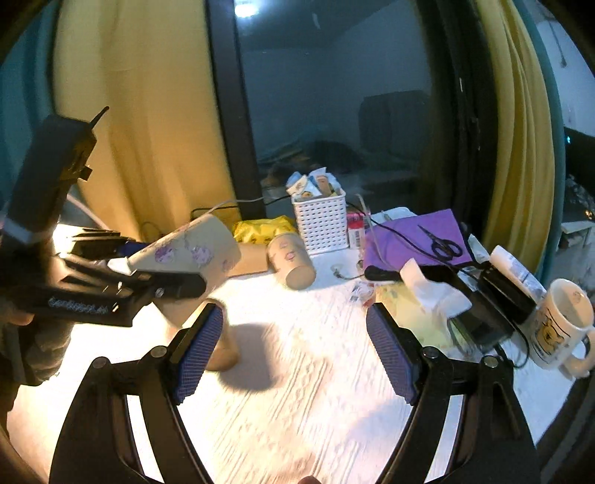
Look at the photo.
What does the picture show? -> A cluttered white-covered table in front of a dark window with yellow curtains, with black grippers reaching in among cups, a basket and other items.
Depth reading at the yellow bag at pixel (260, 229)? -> 47 cm
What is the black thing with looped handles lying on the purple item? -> It is a pair of scissors.
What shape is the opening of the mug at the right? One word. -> Round
